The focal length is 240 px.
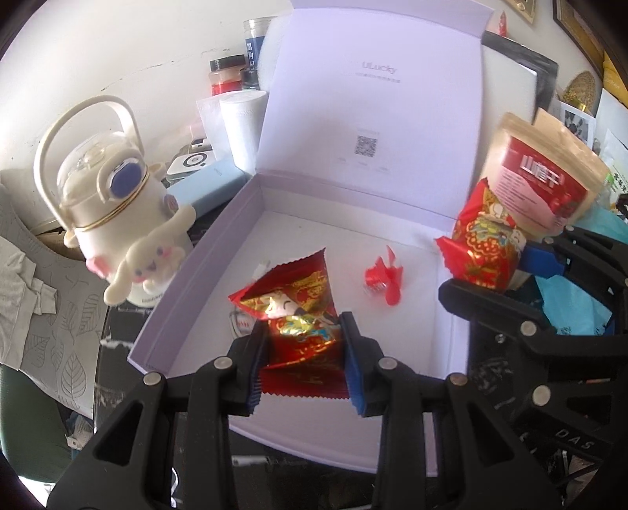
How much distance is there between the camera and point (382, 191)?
0.221m

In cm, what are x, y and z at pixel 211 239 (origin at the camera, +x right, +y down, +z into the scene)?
(-8.4, -1.1, 20.3)

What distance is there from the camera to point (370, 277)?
211 millimetres

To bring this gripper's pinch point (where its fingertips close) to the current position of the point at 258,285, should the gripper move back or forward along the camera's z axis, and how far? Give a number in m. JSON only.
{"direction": "back", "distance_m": 0.030}

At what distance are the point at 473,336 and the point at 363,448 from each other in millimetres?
150

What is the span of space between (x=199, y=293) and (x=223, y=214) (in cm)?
7.5

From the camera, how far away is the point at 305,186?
0.244 m

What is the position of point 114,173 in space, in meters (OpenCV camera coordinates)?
(-0.119, -0.049, 0.108)

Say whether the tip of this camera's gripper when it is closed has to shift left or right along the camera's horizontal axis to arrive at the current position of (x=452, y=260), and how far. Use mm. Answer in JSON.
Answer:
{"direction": "right", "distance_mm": 63}

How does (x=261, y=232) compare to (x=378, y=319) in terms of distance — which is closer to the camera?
(x=378, y=319)

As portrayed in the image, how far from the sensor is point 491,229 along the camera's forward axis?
86mm

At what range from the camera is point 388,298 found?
0.200 m

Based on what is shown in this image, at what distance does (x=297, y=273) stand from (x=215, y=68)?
1.230 ft

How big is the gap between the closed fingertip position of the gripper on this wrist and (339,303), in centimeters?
9.0

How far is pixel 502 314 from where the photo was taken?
2.77 inches

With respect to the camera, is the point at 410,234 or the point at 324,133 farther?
the point at 410,234

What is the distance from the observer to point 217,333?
0.640 ft

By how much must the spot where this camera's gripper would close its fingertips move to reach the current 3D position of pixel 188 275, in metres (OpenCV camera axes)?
(-0.096, -0.015, 0.051)

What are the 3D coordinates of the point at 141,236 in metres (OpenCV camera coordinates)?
(-0.119, -0.011, 0.145)

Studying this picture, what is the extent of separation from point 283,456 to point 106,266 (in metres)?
0.197

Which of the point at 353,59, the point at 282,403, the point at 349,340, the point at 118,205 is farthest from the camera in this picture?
the point at 353,59

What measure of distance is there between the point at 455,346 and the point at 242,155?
310 mm

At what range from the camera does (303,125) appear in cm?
22.1

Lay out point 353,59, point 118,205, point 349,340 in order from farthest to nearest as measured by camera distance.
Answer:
point 353,59
point 118,205
point 349,340

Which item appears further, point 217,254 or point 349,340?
point 217,254

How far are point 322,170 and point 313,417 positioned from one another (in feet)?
0.729

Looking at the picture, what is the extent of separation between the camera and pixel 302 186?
0.247 m
